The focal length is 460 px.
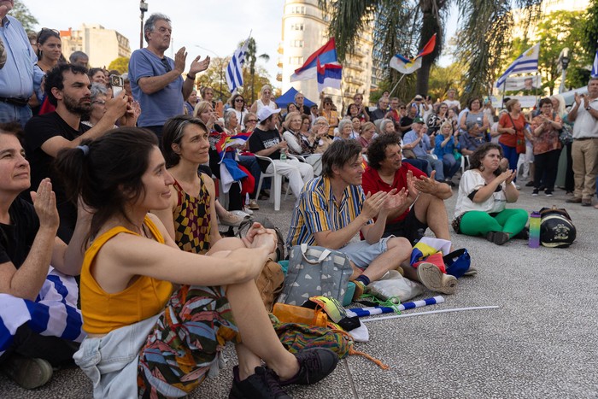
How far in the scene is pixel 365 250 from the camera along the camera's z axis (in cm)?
360

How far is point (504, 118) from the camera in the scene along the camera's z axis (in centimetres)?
955

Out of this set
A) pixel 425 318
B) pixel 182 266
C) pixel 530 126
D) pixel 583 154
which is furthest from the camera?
pixel 530 126

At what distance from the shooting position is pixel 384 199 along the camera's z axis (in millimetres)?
3225

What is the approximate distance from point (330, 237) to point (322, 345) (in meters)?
1.16

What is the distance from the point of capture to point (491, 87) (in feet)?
46.1

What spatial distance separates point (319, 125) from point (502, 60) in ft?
29.4

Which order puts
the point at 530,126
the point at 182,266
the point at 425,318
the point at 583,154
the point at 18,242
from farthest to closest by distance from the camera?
the point at 530,126 > the point at 583,154 > the point at 425,318 > the point at 18,242 > the point at 182,266

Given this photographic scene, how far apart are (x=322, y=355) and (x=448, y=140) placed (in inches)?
330

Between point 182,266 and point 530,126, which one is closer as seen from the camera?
point 182,266

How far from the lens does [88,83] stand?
3.22m

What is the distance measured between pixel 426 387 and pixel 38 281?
183 centimetres

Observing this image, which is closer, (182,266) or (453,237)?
(182,266)

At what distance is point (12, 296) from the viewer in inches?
74.8

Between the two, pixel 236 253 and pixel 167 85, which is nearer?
pixel 236 253

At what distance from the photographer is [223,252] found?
1.84 metres

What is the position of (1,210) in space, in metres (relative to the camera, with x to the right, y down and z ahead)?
(-1.40, 0.05, 2.16)

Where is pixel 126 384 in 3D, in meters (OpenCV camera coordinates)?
(-0.65, 0.69, 1.72)

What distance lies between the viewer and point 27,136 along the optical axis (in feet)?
9.77

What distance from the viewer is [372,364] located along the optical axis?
2.41 metres

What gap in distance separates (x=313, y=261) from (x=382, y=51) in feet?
40.5

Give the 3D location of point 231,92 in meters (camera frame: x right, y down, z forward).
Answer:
(-1.63, -2.57, 11.01)

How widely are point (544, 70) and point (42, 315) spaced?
40434 mm
